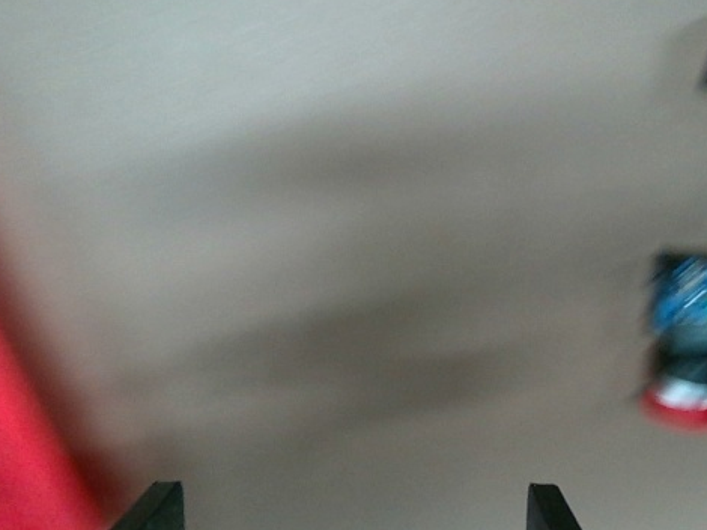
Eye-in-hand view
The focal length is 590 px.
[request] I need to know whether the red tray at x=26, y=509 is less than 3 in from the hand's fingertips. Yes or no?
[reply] no
